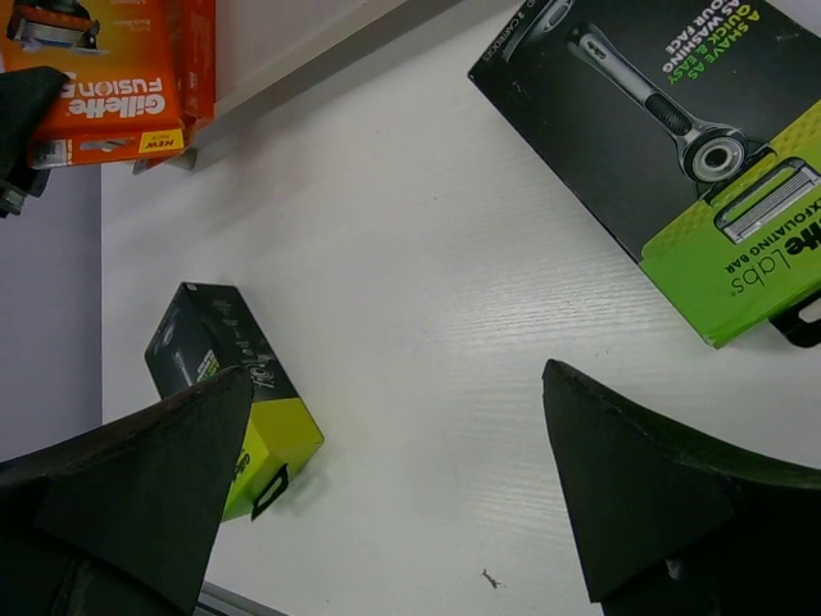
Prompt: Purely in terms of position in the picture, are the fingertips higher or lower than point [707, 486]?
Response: higher

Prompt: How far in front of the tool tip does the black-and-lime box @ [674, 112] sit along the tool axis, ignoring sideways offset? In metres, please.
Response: 0.111

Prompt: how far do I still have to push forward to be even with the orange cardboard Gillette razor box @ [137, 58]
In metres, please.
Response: 0.277

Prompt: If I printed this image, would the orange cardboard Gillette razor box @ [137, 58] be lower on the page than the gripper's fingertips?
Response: no

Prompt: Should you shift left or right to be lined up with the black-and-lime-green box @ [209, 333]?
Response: left

